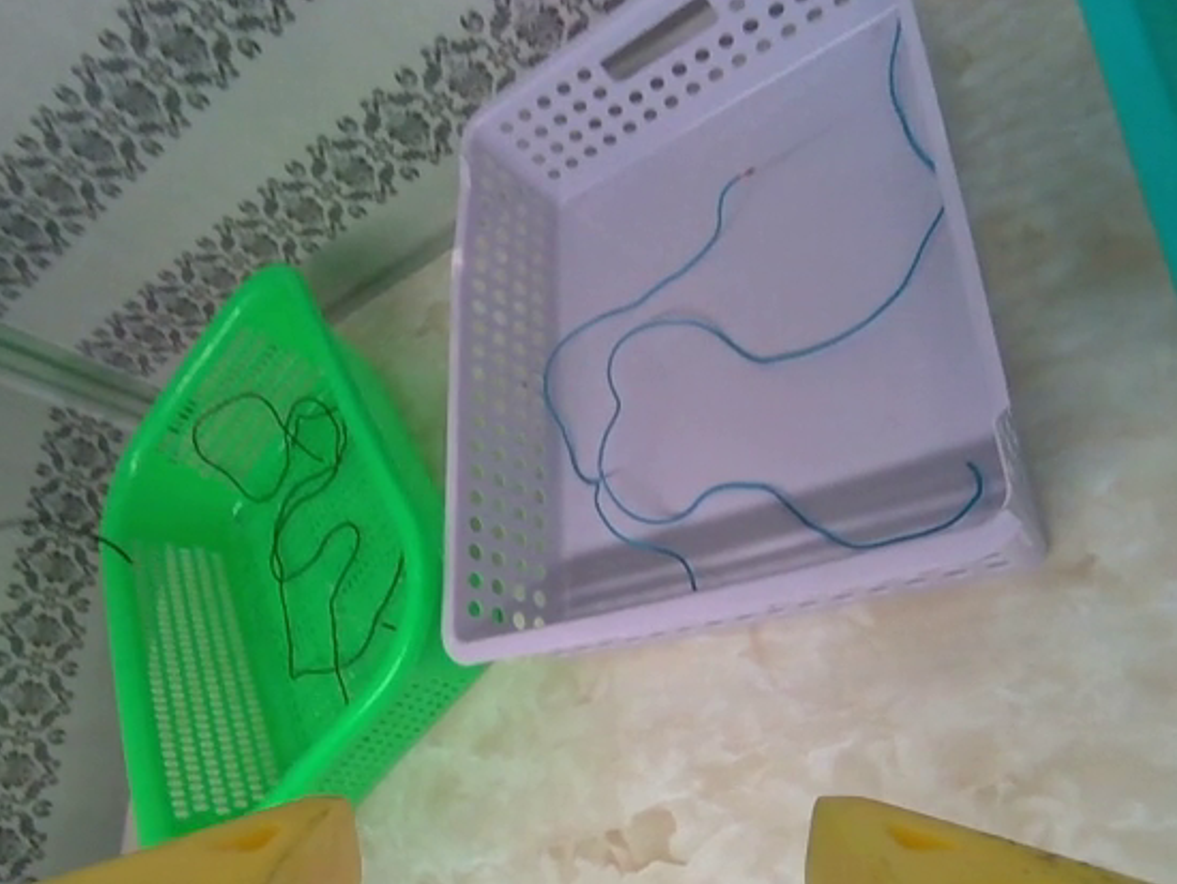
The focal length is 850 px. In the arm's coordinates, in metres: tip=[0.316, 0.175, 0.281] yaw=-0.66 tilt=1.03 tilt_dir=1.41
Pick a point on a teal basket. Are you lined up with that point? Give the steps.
Teal basket: pixel (1150, 61)
Going straight down, the gripper lands at: (1074, 857)
Gap right in the picture ≈ 0.085 m
Gap up in the picture ≈ 0.213 m
Picture right, in the arm's axes = (cos(yaw), sin(yaw)) = (cos(-0.66), sin(-0.66)) = (0.790, -0.613)
Picture up, in the arm's axes = (-sin(yaw), cos(yaw)) = (0.613, 0.790)
Move = gap right × picture right + gap up × picture up = 0.085 × (0.790, -0.613) + 0.213 × (0.613, 0.790) = (0.198, 0.116) m
Target = tip + move = (0.316, 0.175) + (0.198, 0.116) = (0.514, 0.291) m
Length of the move = √(0.198² + 0.116²) = 0.229 m
Lined up (within 0.02 m)? 0.229 ≥ 0.02, so no
